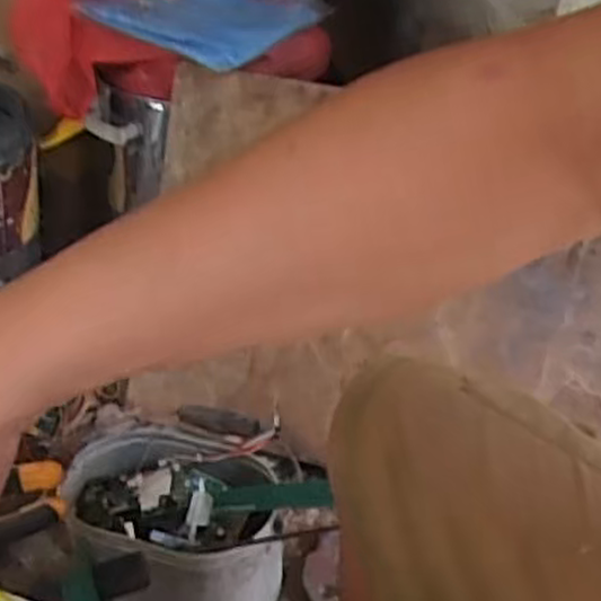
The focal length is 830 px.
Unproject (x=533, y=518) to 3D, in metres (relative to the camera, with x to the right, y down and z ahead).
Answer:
(0.121, 0.113, 0.435)

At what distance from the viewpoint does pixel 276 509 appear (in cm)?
86.8

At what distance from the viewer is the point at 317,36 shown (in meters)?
1.319

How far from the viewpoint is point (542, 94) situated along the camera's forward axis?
9.89 inches

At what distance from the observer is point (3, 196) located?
1215 mm

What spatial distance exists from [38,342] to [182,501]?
0.675 m

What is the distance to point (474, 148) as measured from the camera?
0.254m

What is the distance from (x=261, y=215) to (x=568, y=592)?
0.877 feet

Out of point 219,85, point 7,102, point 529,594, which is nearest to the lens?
point 529,594

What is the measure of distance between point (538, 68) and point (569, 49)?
16 millimetres

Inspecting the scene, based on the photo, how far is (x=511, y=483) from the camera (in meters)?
0.449

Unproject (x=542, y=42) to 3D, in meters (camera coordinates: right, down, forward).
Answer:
(0.080, -0.085, 0.268)

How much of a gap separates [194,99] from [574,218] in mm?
929

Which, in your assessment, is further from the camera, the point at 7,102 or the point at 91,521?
the point at 7,102

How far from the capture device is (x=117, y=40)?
1.147 meters

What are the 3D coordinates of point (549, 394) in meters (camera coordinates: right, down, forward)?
(0.313, 0.117, 1.042)

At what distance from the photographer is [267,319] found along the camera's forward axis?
286mm

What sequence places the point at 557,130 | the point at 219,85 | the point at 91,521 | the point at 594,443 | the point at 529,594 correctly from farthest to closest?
the point at 219,85 → the point at 91,521 → the point at 594,443 → the point at 529,594 → the point at 557,130

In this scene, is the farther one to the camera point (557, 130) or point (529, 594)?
point (529, 594)

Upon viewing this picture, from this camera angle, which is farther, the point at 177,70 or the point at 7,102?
the point at 7,102

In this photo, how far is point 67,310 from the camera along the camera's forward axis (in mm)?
260

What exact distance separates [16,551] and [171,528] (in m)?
0.374

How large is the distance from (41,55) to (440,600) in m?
0.949
